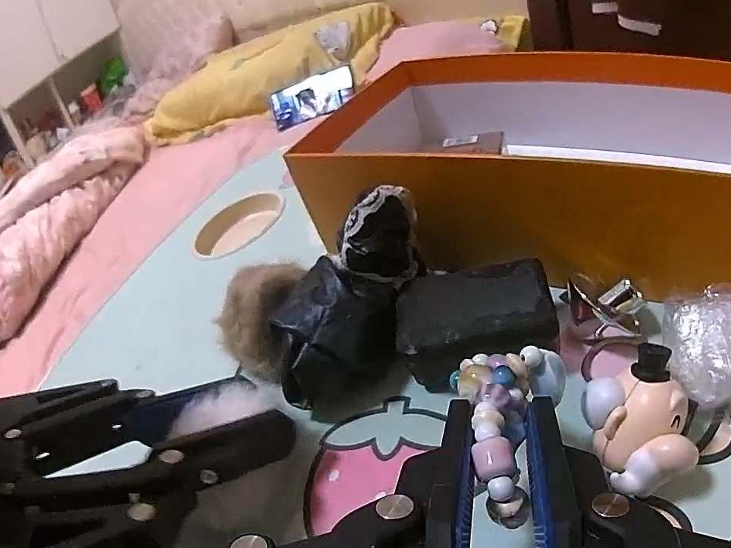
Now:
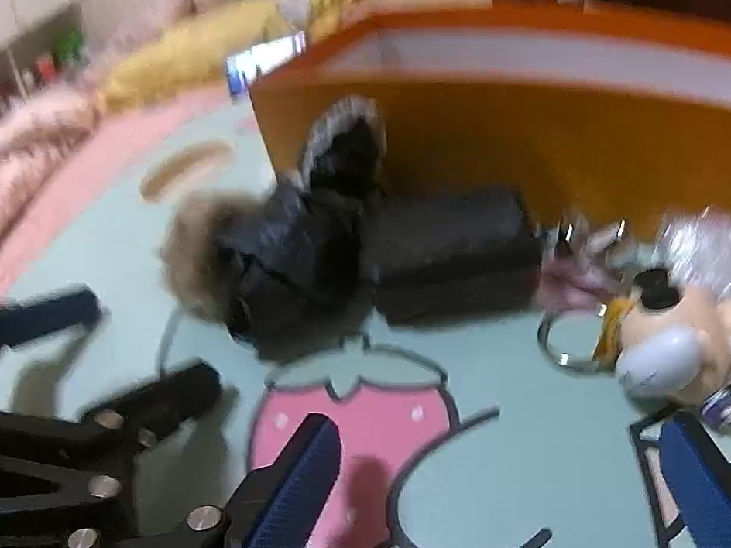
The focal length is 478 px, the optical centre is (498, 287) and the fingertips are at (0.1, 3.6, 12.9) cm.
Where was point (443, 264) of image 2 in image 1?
[470, 339]
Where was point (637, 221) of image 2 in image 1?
[658, 277]
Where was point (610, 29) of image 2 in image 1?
[634, 76]
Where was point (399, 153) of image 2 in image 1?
[431, 219]
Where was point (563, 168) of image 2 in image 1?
[586, 231]
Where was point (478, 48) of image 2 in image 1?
[507, 101]
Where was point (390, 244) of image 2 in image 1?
[424, 320]
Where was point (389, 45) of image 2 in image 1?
[422, 98]
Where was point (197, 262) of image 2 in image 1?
[252, 332]
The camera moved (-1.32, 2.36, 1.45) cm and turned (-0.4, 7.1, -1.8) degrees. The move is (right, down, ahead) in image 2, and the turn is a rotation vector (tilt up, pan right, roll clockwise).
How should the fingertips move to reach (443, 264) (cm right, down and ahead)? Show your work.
Match in image 1: (470, 339)
Lens distortion: small
Corrected for the turn = (470, 339) rotated by (0.4, -7.1, 1.8) degrees = (408, 335)
Parallax in y = 335 - 264 = 71 px
Pixels from centre = 335 - 287 = 48 px
Depth = (focal length * move down - pixels from centre * move ahead) / parallax = (478 * 2.36 - 48 * 1.45) / 71 = (1128.08 - 69.6) / 71 = 1058.48 / 71 = 14.9 cm
Right of the camera = (x - centre x) * depth / focal length = (443 - 498) * 14.9 / 478 = -1.7 cm
Down from the camera = (y - centre y) * depth / focal length = (264 - 287) * 14.9 / 478 = -0.7 cm
Offset = (right, down, depth) - fingertips = (-1.7, -0.7, 14.9) - (0.1, 3.6, 12.9) = (-1.8, -4.3, 2.0) cm
Between the fingers? no
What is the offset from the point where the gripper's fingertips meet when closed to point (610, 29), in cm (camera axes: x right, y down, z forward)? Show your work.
Match in image 1: (634, 76)
Lens distortion: too large to triangulate
Depth by eye ≈ 23.8 cm
Right of the camera ≈ 6.4 cm
Down from the camera ≈ -14.7 cm
Offset = (right, down, depth) - fingertips = (6.4, -14.7, 23.8) - (0.1, 3.6, 12.9) = (6.3, -18.3, 10.9) cm
Between the fingers? no
